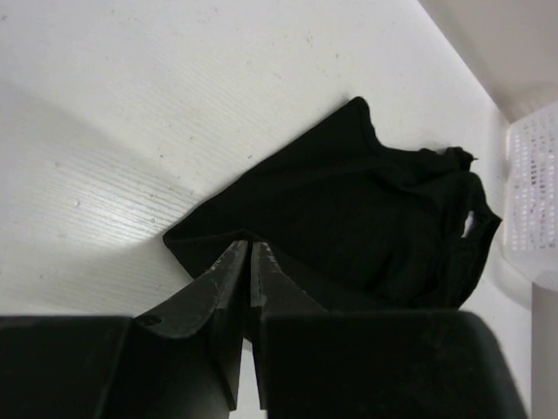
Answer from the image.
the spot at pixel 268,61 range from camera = 34 cm
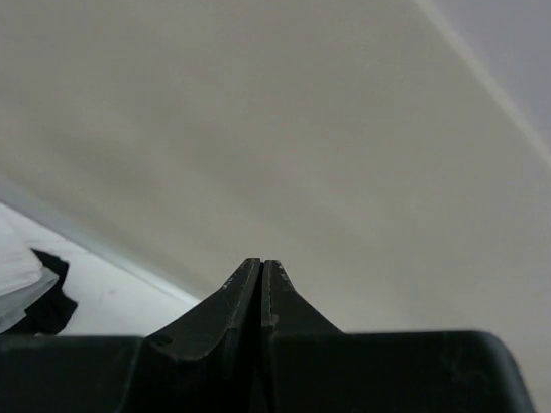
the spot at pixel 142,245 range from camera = 63 cm
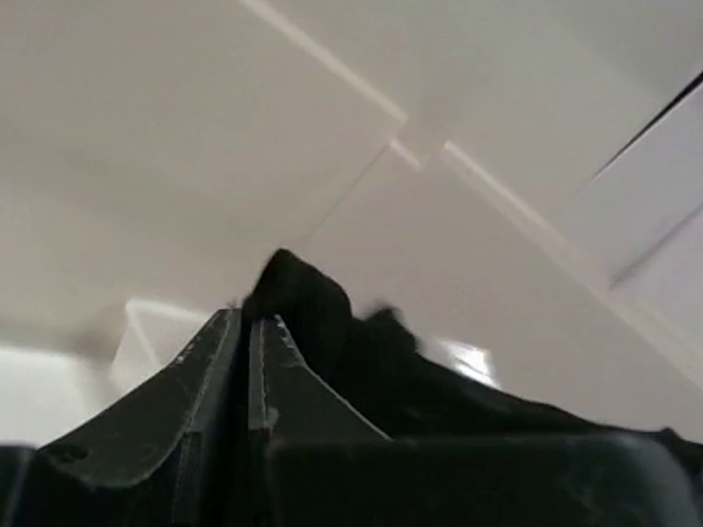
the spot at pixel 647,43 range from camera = 124 cm
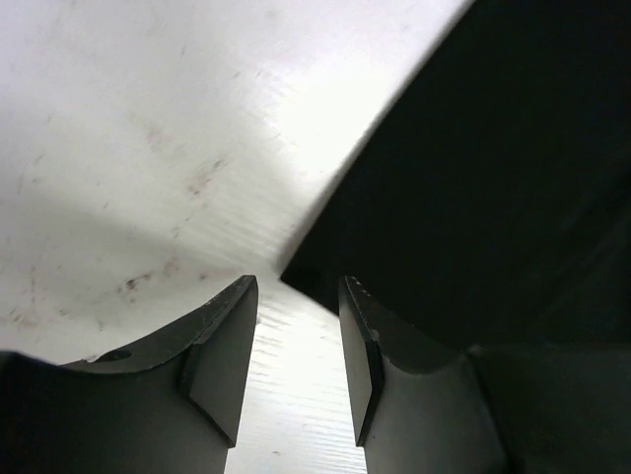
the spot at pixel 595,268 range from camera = 24 cm
